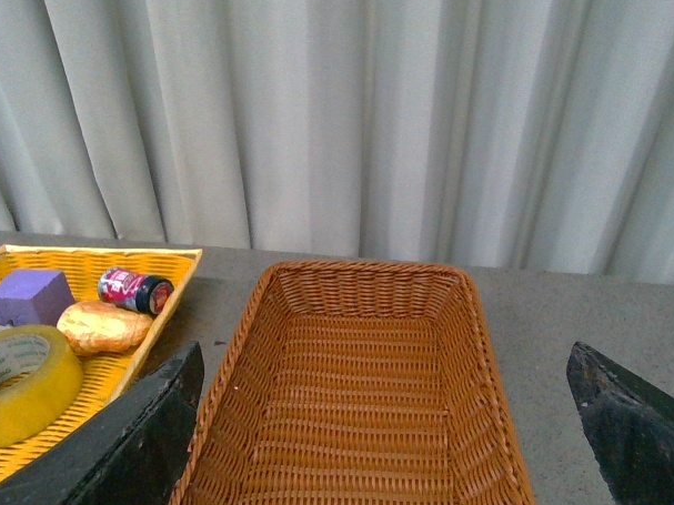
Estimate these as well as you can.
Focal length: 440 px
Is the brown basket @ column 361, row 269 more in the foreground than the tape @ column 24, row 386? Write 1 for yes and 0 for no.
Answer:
0
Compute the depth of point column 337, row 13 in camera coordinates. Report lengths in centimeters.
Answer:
about 51 centimeters
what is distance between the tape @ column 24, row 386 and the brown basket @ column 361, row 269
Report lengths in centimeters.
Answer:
about 35 centimeters
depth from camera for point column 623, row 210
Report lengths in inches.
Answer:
about 24 inches
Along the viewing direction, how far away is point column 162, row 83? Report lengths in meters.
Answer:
about 0.56 meters
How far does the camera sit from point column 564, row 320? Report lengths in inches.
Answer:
about 22 inches
